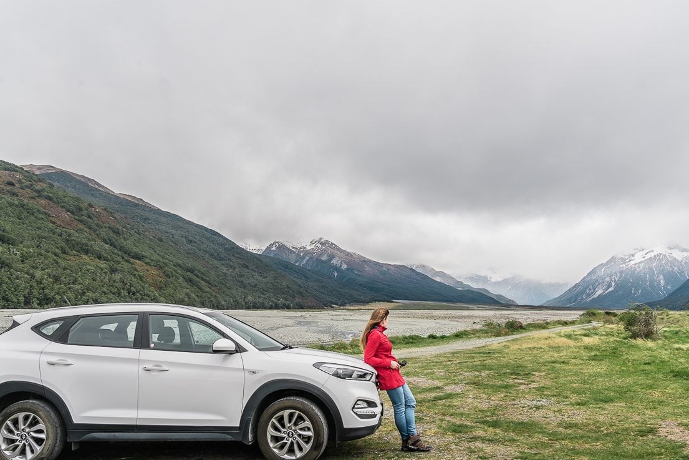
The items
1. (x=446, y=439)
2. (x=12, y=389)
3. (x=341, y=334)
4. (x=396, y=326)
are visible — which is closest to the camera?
(x=12, y=389)

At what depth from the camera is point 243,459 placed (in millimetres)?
5695

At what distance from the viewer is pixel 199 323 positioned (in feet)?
18.8

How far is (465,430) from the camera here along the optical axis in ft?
23.2

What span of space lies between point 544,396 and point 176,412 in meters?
8.24

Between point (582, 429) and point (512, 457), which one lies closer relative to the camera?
point (512, 457)

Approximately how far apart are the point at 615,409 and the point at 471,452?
4.35 metres

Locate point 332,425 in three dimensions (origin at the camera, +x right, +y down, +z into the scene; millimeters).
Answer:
(-153, 2471, 5429)

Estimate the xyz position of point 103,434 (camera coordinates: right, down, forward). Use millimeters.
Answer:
(-3009, 2546, 5276)

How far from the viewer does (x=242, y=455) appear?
586cm

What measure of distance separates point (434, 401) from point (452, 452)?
3.95 metres

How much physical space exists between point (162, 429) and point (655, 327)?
22065mm

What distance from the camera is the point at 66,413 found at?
209 inches

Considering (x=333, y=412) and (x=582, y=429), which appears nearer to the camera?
(x=333, y=412)

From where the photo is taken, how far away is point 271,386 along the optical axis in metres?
5.32

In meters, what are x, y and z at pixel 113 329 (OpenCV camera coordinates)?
(-3.07, 1.33, 5.64)

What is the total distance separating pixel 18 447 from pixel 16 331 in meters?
1.45

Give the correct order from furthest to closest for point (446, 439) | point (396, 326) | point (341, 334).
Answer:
point (396, 326) > point (341, 334) > point (446, 439)

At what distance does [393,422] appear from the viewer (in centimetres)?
783

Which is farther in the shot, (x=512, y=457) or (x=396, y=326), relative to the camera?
(x=396, y=326)

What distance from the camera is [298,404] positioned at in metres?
5.31

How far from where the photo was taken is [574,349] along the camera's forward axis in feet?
59.3

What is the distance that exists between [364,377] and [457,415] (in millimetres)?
3663
